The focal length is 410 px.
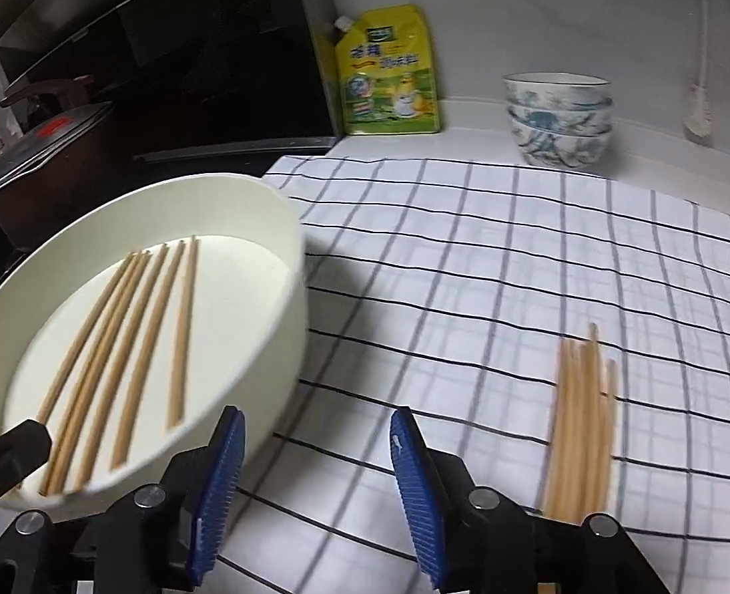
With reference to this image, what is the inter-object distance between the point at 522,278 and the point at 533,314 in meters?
0.035

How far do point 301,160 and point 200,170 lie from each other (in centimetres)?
20.1

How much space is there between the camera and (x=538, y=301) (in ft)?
0.880

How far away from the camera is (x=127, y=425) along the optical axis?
201mm

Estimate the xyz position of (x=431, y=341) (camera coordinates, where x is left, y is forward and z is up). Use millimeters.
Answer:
(-42, 256, -27)

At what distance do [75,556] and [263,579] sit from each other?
0.430 feet

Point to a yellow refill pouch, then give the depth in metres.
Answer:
(389, 70), 0.475 metres

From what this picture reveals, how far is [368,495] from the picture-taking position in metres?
0.187

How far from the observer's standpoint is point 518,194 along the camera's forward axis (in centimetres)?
35.3

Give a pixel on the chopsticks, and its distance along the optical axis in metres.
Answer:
[128, 350], 0.250 metres

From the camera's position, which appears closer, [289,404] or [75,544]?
[75,544]

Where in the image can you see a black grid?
(480, 297)

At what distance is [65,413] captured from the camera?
20.8cm

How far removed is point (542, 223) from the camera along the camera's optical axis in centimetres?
32.8

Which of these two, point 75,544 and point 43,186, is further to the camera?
point 43,186

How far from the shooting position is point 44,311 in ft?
0.952

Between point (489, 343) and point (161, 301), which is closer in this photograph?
point (489, 343)

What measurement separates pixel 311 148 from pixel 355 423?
410mm

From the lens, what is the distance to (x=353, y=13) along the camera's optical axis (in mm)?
452

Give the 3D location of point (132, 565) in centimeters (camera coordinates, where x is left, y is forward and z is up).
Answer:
(3.8, 5.0, -4.5)
